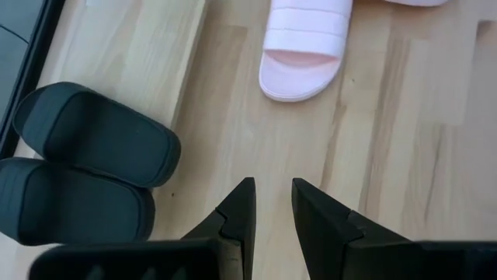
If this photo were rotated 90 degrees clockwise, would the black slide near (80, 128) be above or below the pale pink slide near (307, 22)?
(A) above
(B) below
A

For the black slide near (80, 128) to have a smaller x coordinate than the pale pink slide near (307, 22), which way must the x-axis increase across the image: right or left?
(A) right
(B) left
A

